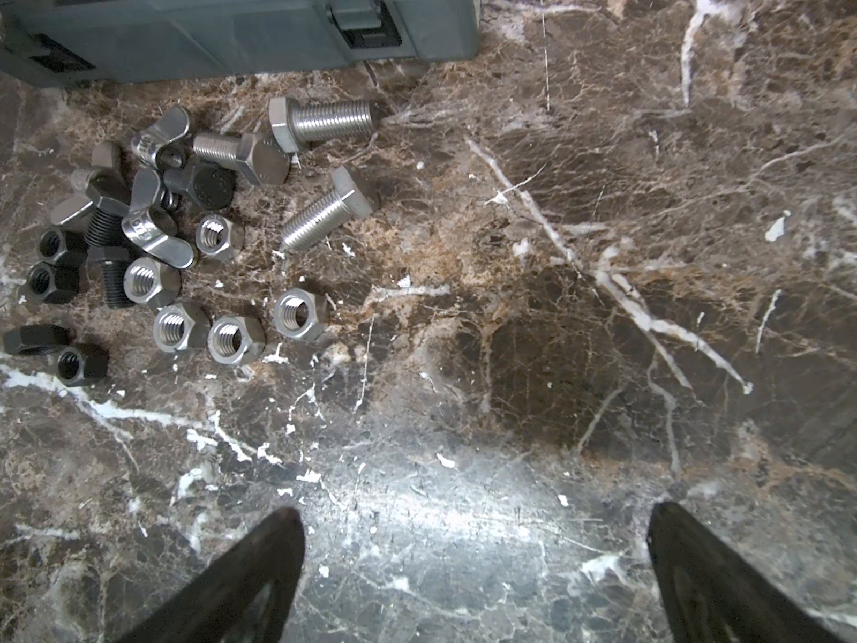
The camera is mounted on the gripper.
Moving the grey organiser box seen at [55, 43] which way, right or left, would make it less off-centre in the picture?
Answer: right
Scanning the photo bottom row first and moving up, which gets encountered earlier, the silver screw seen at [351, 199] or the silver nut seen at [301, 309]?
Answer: the silver nut
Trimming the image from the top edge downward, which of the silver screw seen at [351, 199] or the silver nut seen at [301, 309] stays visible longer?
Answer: the silver nut
